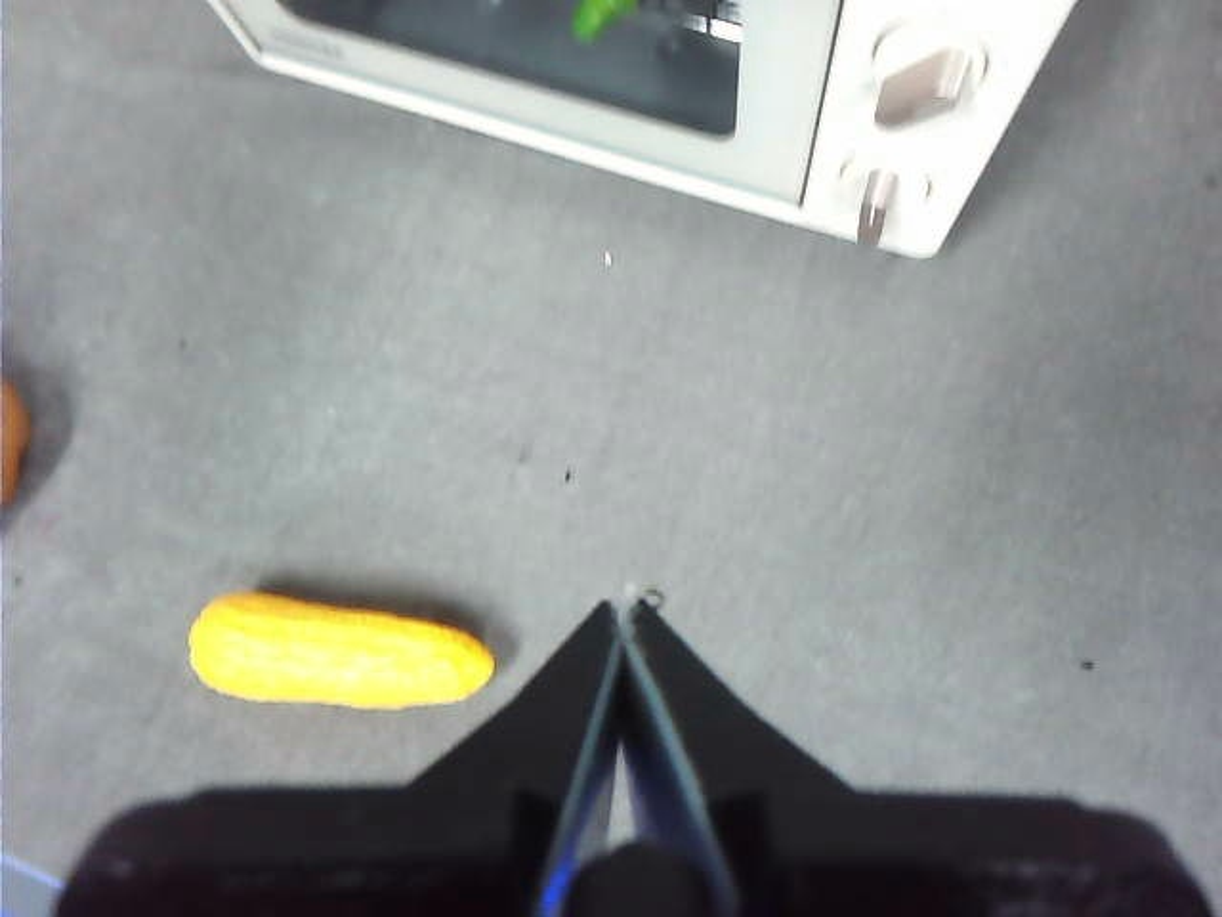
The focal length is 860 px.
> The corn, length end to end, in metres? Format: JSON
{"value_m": 0.134}
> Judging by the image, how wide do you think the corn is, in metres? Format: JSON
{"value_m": 0.041}
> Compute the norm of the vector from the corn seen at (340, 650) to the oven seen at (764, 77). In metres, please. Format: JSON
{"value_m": 0.288}
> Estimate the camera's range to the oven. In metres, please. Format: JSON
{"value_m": 0.322}
